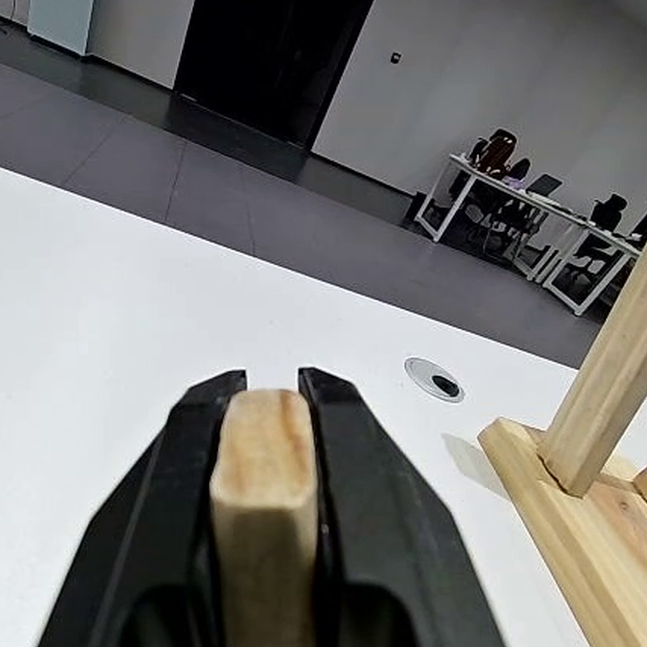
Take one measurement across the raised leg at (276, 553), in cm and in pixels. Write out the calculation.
Physical size ≈ 1.2 cm
Endpoints: (219, 554), (314, 553)
Size in the image = √((314 − 219)² + (554 − 553)²) = 95 px
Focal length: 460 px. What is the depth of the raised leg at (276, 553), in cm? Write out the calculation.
Depth = focal length × physical size / size in the image = 460 × 1.2 / 95 = 5.8 cm
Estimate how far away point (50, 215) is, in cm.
37.8
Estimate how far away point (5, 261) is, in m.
0.304
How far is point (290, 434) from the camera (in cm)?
7.1
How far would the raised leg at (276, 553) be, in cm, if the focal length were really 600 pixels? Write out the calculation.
Depth = focal length × physical size / size in the image = 600 × 1.2 / 95 = 7.6 cm
